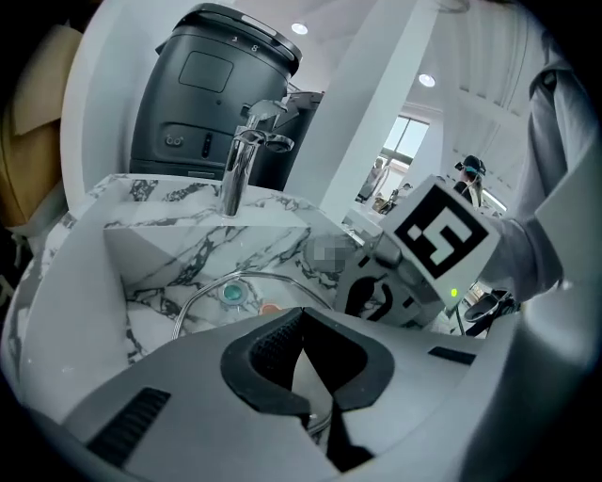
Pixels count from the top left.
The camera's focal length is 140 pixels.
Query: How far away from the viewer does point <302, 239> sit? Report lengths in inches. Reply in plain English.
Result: Depth: 14.5 in.
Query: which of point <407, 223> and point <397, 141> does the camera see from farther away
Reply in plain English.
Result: Probably point <397, 141>.
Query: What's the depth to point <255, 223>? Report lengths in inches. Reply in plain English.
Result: 10.1 in from the camera.
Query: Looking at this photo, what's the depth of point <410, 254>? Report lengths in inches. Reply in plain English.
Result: Around 3.7 in.
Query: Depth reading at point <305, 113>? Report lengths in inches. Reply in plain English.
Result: The depth is 27.1 in.
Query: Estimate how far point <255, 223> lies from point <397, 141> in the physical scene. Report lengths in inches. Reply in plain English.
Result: Best guess: 238.4 in.
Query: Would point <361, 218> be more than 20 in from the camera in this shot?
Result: yes
